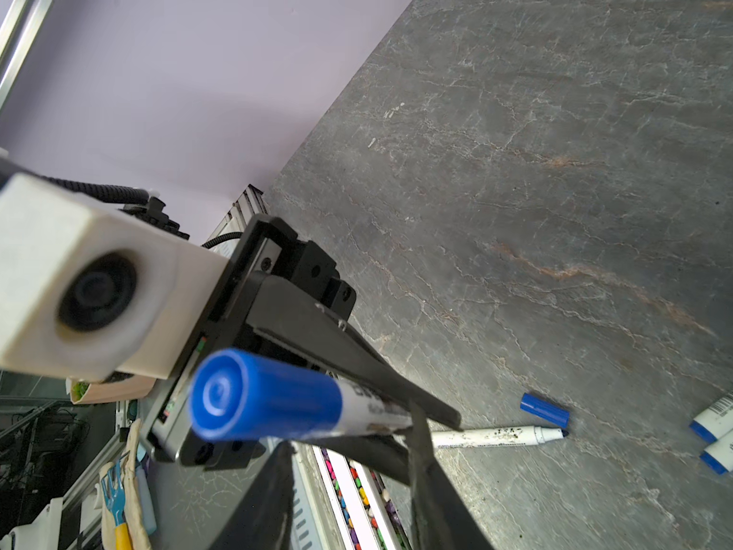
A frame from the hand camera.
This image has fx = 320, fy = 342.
<question>If the small cap seen at [696, 426] and the blue cap seen at [537, 406] traded places in a tray, with the small cap seen at [696, 426] moving to where the blue cap seen at [537, 406] is, which way in the image would the small cap seen at [696, 426] move, right or left?</question>
<answer>Left.</answer>
<question>Of the small cap seen at [696, 426] or the blue cap seen at [537, 406], which one would someone be wrong to call the one on the right in this photo?</question>
<answer>The blue cap.</answer>
